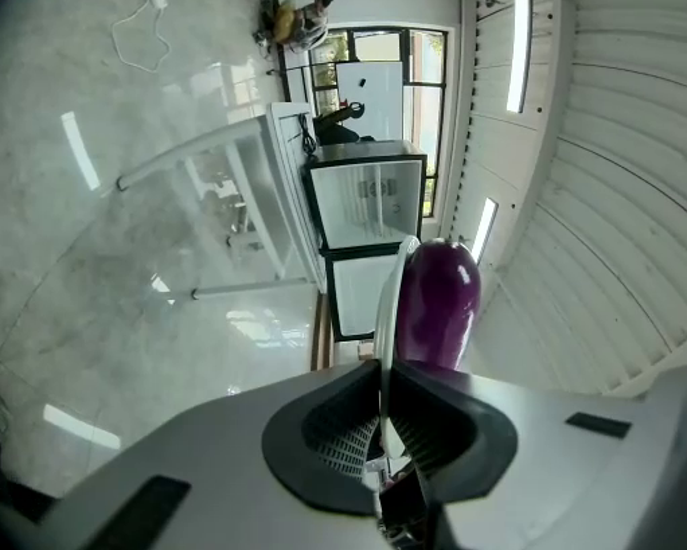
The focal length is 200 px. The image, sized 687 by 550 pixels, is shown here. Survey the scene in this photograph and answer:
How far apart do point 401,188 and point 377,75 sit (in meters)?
2.389

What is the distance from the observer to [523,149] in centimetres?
149.8

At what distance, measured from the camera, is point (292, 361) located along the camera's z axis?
90.86 inches

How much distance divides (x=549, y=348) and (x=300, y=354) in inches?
118.39

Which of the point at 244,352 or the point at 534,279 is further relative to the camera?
the point at 534,279

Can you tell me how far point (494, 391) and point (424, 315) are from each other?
51 millimetres

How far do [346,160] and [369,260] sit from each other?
440mm

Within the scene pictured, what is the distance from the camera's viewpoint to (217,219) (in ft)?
4.342

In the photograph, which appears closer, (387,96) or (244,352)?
(244,352)

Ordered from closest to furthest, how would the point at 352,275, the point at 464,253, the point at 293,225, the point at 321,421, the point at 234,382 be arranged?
the point at 321,421 → the point at 464,253 → the point at 293,225 → the point at 352,275 → the point at 234,382

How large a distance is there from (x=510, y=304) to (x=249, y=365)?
3.152 meters

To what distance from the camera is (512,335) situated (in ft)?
7.236

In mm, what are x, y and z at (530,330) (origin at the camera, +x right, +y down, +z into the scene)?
(2273, 738, 1846)

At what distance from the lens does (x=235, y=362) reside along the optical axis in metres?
1.383

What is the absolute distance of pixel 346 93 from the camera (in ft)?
7.064

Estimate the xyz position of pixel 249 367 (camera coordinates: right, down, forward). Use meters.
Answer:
(-0.762, 0.737, 1.525)

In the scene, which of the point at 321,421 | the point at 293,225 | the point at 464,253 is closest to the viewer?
the point at 321,421

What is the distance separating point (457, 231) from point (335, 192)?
3614mm

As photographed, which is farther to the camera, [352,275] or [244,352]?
[244,352]

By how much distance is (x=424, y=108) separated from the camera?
2.586 meters

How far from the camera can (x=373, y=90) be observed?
2103mm

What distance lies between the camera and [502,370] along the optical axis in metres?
2.456

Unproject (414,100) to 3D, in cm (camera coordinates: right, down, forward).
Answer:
(106.5, -287.3, 250.9)
